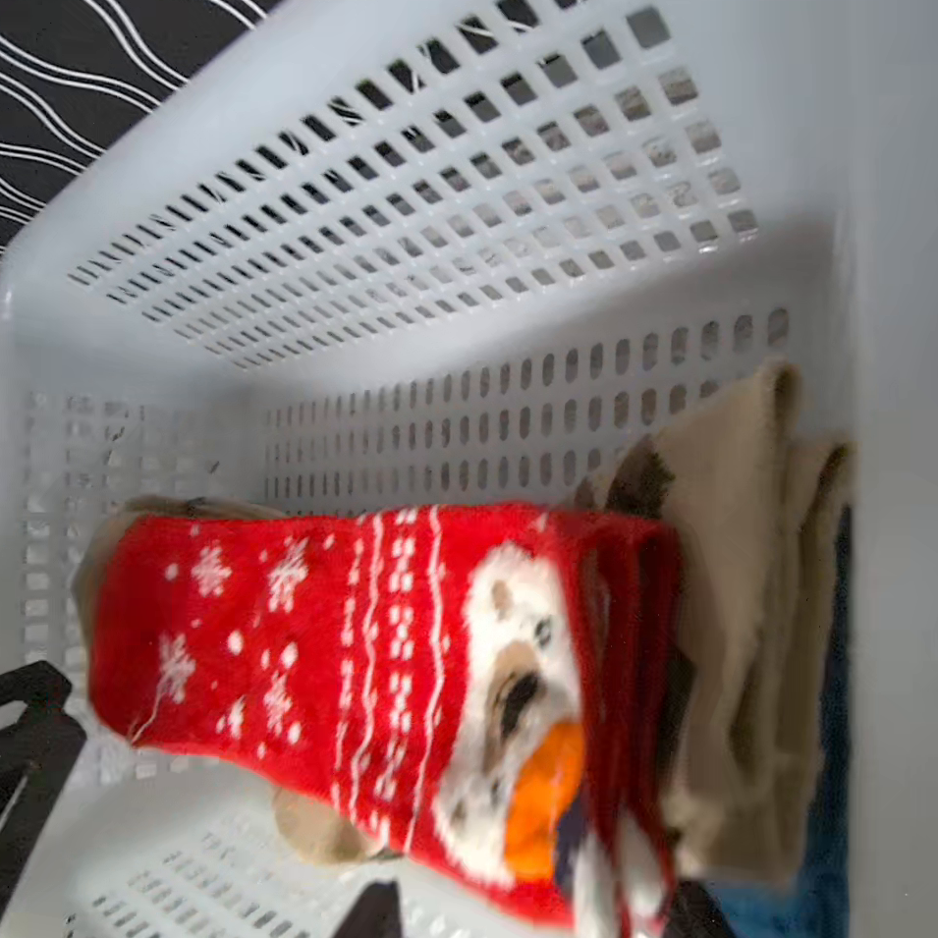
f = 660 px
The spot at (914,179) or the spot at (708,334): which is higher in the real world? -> It's the spot at (914,179).
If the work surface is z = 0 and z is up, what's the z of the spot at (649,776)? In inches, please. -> It's 3.2 inches up.
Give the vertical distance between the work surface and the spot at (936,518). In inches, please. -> It's 3.7 inches up.
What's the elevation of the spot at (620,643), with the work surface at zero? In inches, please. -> It's 3.3 inches up.
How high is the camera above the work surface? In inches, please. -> The camera is at 7.3 inches.
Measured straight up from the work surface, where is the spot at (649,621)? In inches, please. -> It's 3.0 inches up.
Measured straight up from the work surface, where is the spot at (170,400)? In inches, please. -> It's 0.9 inches up.
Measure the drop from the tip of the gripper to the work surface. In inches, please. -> I'd estimate 4.1 inches.
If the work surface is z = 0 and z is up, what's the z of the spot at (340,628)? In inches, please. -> It's 2.3 inches up.
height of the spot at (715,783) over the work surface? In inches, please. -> Its height is 3.2 inches.
